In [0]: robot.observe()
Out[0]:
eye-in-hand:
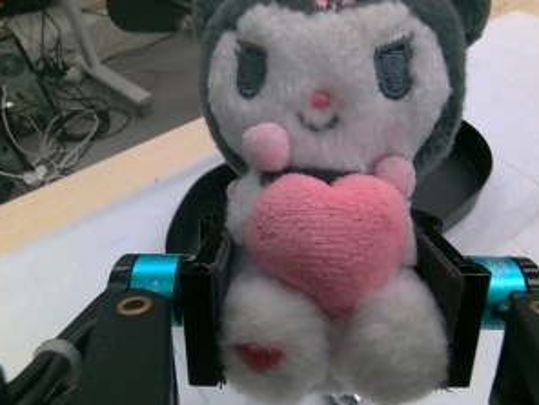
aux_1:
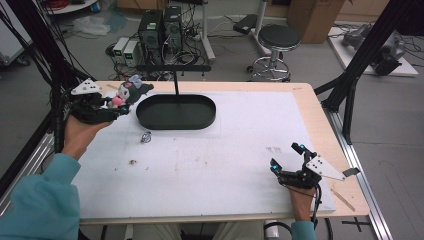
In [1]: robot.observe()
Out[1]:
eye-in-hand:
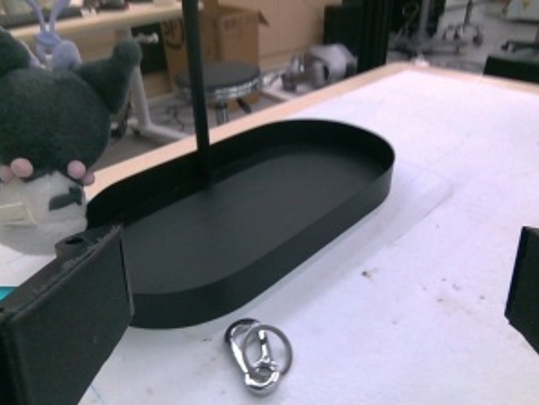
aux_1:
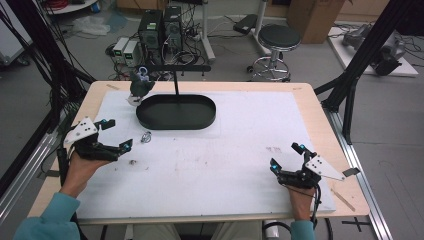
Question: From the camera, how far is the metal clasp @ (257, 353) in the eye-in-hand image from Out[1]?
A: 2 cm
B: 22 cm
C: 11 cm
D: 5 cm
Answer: B

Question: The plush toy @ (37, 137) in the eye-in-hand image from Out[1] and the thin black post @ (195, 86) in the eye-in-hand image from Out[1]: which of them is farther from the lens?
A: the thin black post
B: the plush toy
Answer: A

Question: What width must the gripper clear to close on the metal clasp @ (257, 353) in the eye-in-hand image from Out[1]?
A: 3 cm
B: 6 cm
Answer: A

